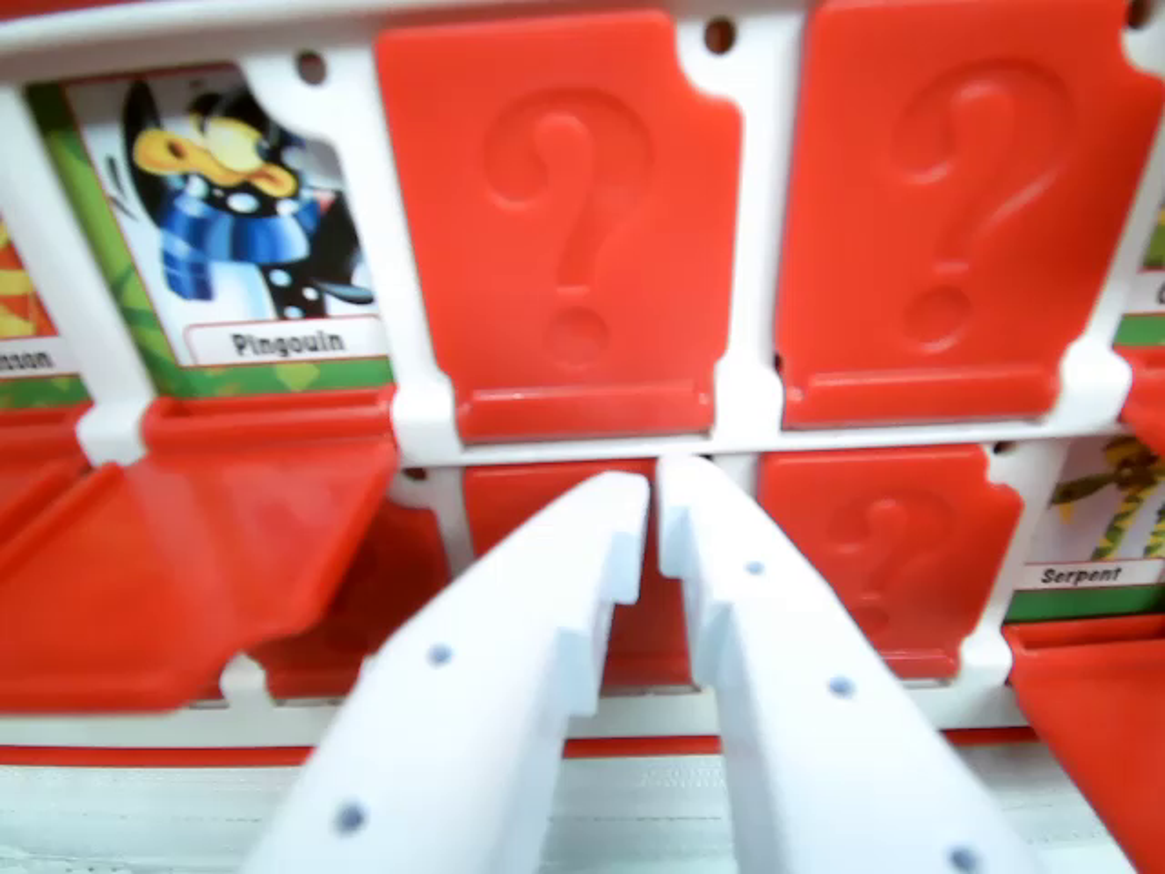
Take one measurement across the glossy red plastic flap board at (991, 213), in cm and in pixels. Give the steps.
True size ~ 2.8 cm
Endpoints: (787, 213), (1125, 213)
Size in the image = 1125 - 787 = 338 px
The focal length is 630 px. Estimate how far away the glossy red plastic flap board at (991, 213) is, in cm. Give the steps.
Depth = focal length * true size / size in the image = 630 * 2.8 / 338 = 5.2 cm
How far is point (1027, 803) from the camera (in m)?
0.10
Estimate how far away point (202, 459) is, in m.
0.06
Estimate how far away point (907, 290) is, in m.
0.06
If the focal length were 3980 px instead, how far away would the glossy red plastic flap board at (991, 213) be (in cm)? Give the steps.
Depth = focal length * true size / size in the image = 3980 * 2.8 / 338 = 33.0 cm
